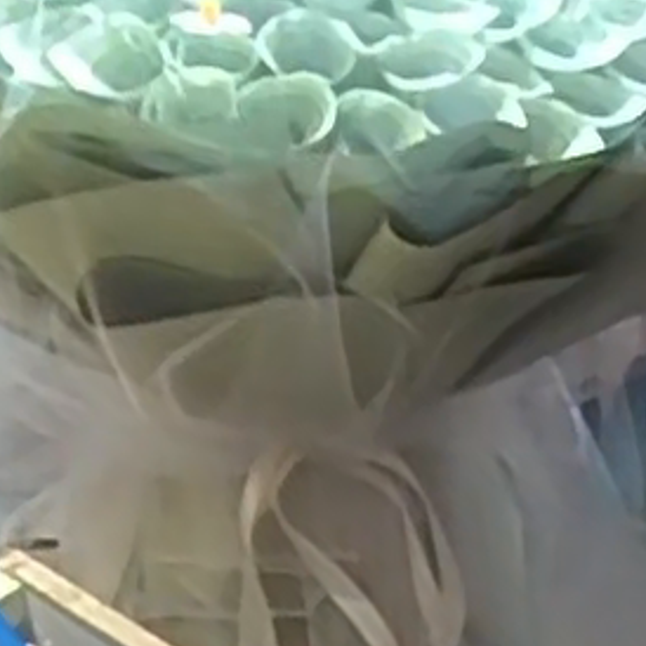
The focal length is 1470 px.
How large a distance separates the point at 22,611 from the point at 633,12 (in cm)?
44.7

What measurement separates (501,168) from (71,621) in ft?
1.075

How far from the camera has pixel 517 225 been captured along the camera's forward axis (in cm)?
66.8

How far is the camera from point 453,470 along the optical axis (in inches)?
34.06

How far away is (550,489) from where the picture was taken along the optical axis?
110.0cm

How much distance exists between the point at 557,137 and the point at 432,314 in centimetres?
10.2

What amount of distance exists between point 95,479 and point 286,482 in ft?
0.383

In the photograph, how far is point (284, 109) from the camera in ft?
2.223

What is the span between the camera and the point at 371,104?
0.664 metres

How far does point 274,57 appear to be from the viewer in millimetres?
678

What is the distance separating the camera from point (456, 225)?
2.071 ft

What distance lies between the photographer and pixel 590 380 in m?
1.117

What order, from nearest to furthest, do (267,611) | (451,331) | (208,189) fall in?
(208,189) → (451,331) → (267,611)

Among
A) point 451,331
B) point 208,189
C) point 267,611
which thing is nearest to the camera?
point 208,189

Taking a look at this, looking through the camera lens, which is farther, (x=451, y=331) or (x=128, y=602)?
(x=128, y=602)

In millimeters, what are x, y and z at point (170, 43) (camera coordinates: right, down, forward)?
(-70, -129, 693)

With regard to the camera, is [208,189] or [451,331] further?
[451,331]

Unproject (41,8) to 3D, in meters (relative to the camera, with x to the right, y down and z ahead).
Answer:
(-0.131, -0.147, 0.700)

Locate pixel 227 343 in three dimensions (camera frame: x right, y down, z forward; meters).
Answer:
(-0.043, 0.009, 0.671)

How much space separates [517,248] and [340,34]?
128 mm

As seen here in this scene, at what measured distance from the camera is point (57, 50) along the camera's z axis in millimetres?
677

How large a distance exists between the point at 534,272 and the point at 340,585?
0.208m

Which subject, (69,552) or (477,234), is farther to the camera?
(69,552)
